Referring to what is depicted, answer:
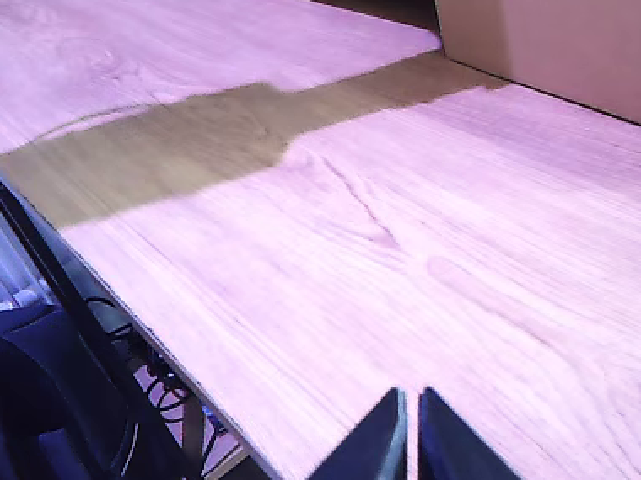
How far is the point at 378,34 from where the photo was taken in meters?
0.51

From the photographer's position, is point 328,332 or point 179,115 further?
point 179,115

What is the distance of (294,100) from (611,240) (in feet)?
0.75

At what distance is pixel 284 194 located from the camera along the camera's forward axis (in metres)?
0.39

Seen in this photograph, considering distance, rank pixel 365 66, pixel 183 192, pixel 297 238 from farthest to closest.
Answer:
pixel 365 66 → pixel 183 192 → pixel 297 238

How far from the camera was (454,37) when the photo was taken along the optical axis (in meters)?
0.44

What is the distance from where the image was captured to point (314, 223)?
360 millimetres

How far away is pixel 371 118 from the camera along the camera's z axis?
423 mm

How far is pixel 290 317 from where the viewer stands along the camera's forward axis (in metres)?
0.31

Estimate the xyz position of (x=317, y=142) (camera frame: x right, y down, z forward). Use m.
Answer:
(-0.001, -0.053, 0.419)

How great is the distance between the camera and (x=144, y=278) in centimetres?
36.2

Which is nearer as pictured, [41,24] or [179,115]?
[179,115]

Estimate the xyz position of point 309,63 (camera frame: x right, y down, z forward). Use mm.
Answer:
(-7, -115, 500)

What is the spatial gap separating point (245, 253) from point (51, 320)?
86.6cm

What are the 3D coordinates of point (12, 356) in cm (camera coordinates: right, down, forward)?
(-39.1, 15.0, 103.0)

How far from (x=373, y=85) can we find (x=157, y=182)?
0.14 meters

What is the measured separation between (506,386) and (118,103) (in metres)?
0.36

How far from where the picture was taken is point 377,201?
0.36 meters

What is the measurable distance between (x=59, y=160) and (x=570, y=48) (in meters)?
0.30

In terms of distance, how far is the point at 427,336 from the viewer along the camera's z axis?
28.3cm

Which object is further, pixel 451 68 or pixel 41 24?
pixel 41 24

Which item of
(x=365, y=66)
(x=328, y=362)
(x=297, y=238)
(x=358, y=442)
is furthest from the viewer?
(x=365, y=66)

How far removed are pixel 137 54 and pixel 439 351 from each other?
39.8 centimetres
